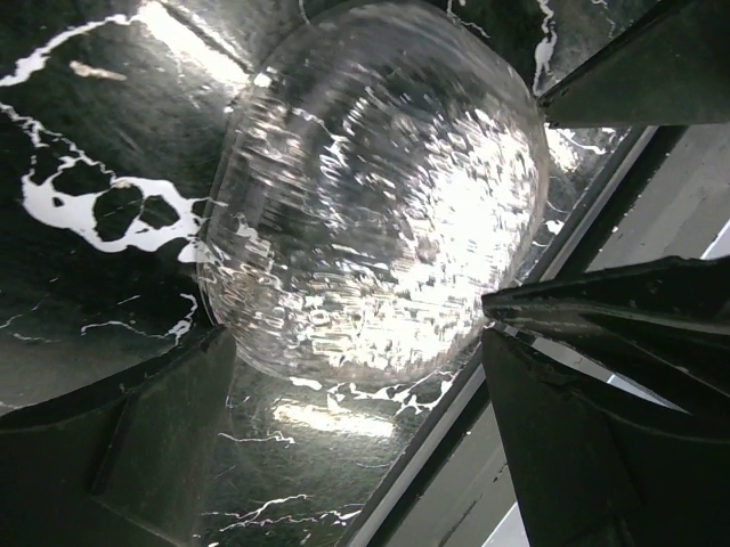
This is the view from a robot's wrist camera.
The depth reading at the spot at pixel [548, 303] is 12.2 centimetres.
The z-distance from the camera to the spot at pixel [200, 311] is 14.8 centimetres.
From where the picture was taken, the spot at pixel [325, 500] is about 23.1 centimetres away.
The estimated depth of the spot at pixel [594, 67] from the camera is 15.2 centimetres.
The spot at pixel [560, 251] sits 24.4 centimetres from the camera.
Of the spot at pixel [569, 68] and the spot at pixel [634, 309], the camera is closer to the spot at pixel [634, 309].
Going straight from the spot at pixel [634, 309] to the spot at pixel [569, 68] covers 12.8 centimetres.
